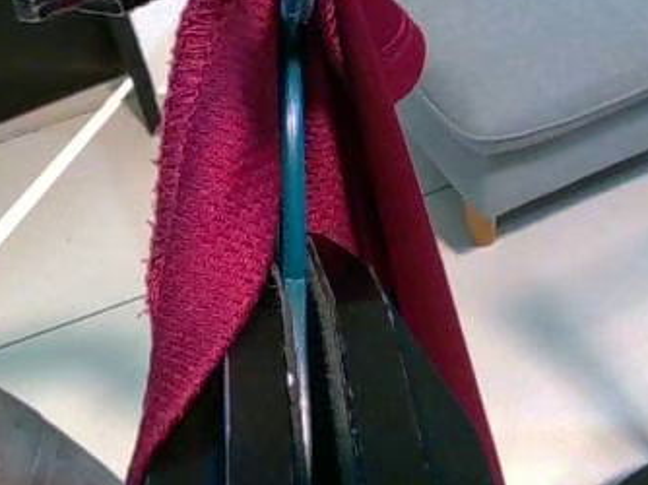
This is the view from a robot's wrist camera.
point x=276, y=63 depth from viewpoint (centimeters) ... 10.0
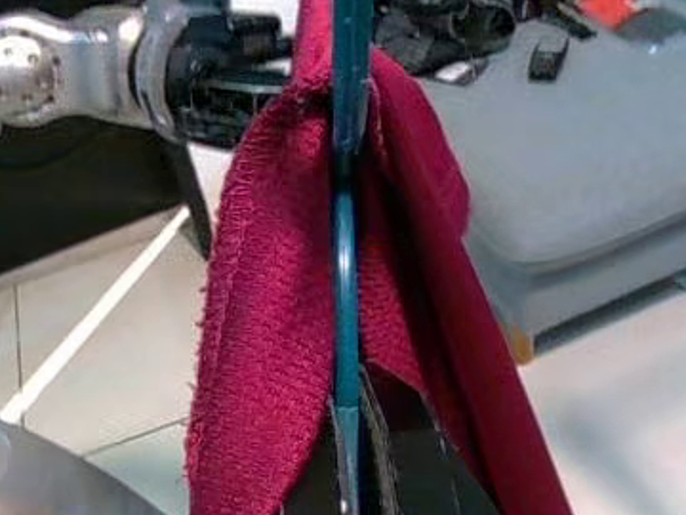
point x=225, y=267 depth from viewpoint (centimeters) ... 10.6
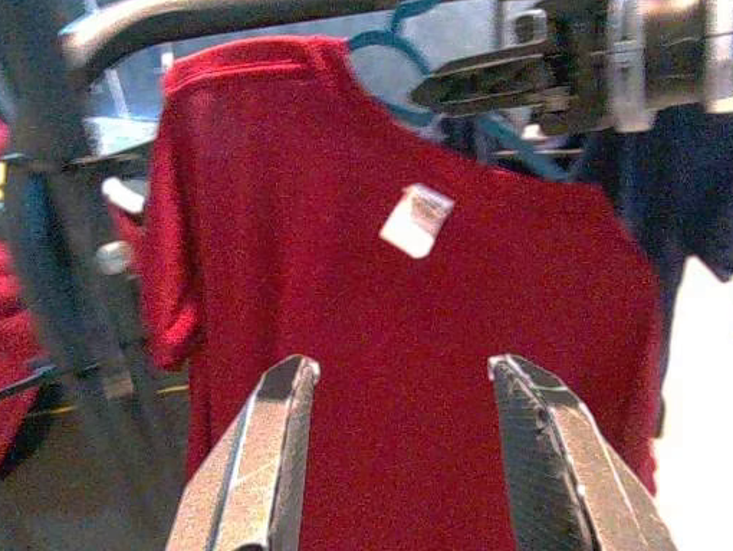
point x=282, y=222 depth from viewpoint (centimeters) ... 39.0
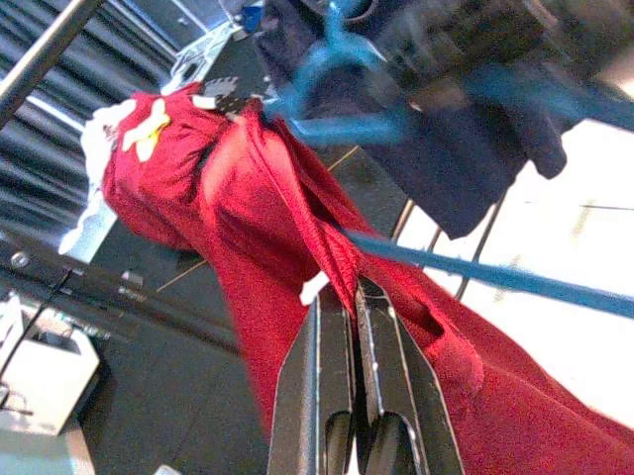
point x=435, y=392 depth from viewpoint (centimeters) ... 7.0
